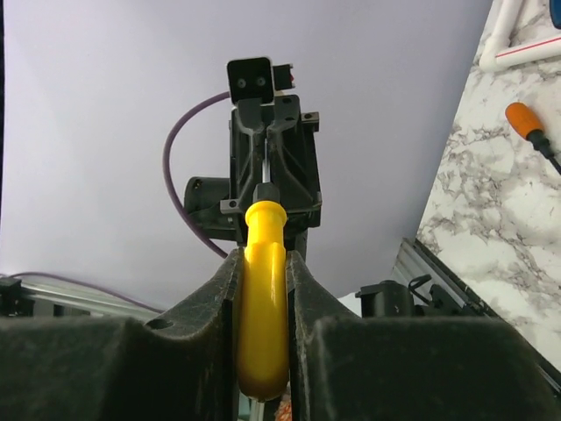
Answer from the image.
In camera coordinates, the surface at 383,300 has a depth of 48.4 centimetres.
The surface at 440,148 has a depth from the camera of 72.0 centimetres.
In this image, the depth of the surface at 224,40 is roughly 65.0 centimetres.
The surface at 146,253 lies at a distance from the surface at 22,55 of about 45.6 centimetres.
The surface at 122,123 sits 69.7 centimetres from the camera.
